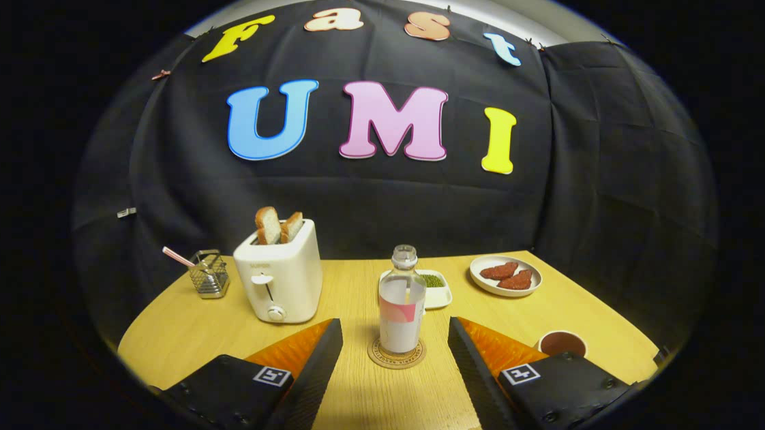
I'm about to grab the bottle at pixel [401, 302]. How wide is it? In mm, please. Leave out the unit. 53
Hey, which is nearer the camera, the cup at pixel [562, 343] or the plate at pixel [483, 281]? cup
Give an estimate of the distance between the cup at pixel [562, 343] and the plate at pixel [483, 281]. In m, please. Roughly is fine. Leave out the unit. 0.28
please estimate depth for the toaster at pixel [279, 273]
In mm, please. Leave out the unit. 297
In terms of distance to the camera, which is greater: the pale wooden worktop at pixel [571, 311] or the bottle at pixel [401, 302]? pale wooden worktop
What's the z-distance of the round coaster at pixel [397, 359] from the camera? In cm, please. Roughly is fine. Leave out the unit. 28
